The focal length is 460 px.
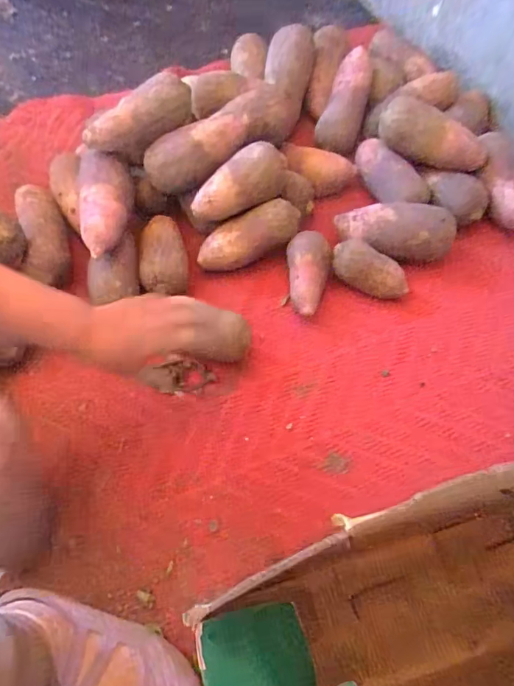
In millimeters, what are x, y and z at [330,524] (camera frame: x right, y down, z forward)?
(87, 216, 540)

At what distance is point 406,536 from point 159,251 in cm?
48.0

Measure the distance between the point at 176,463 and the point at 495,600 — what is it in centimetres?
39.1

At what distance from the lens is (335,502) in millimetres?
548

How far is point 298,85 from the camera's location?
787 mm

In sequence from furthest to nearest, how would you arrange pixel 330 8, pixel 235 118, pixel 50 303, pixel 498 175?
pixel 330 8, pixel 498 175, pixel 235 118, pixel 50 303

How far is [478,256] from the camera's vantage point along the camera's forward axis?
707 mm

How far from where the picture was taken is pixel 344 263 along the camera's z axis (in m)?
0.64

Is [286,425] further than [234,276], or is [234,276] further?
[234,276]

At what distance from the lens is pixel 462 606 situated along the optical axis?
1.596ft

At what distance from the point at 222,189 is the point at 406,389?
0.36m

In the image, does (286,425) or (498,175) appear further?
(498,175)

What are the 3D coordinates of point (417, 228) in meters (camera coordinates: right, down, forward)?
(0.217, -0.154, 0.641)

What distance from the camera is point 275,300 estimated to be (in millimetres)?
657

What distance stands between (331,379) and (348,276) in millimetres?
144

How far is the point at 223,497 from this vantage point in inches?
21.89

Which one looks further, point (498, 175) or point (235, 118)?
point (498, 175)

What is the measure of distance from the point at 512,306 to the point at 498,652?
44.3 cm

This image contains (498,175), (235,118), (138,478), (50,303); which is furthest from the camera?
(498,175)

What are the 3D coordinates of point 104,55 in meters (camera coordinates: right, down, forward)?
(-0.290, -0.543, 0.901)

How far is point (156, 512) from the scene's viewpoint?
547 mm

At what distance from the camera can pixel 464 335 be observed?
0.65 meters

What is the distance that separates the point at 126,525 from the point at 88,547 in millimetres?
47
